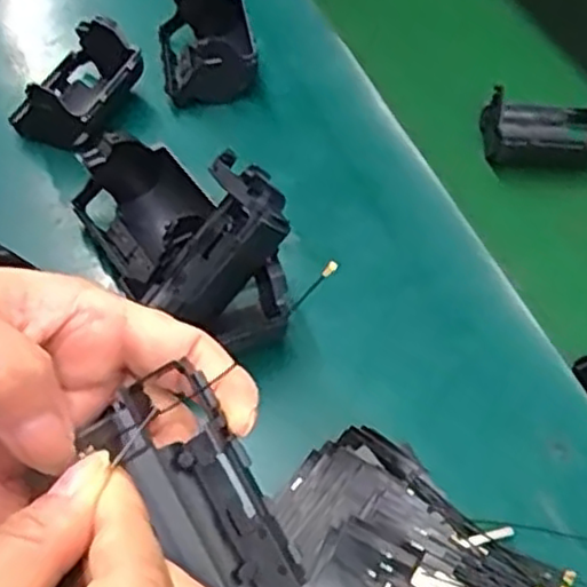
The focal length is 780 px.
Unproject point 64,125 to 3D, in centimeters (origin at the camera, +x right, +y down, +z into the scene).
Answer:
(-12.2, -8.9, 42.0)

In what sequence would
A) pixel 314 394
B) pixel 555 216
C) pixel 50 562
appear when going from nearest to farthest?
pixel 50 562
pixel 314 394
pixel 555 216

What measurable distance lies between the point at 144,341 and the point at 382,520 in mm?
117

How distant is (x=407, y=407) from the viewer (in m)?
0.337

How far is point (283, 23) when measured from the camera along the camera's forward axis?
1.650ft

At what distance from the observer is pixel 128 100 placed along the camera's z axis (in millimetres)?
466

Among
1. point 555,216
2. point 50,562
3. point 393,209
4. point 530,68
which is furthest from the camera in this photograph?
point 530,68

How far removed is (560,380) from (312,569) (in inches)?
5.56

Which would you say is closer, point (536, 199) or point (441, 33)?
point (536, 199)

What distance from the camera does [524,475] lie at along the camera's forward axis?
12.45 inches

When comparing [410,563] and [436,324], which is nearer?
[410,563]

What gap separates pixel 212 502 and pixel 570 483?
17.2 centimetres

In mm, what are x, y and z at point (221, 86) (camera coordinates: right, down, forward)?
(-41, -118, 452)

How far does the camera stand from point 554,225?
18.09 inches

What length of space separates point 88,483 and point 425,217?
0.872ft

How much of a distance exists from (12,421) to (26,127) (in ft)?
0.950

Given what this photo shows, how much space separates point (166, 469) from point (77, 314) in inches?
2.06

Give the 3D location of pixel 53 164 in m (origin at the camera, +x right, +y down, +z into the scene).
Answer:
(-0.133, -0.071, 0.437)

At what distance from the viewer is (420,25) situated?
53.8cm

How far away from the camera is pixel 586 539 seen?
296 mm

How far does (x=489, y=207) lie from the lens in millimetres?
472

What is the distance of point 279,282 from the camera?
1.090 feet

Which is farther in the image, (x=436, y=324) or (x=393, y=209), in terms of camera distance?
(x=393, y=209)
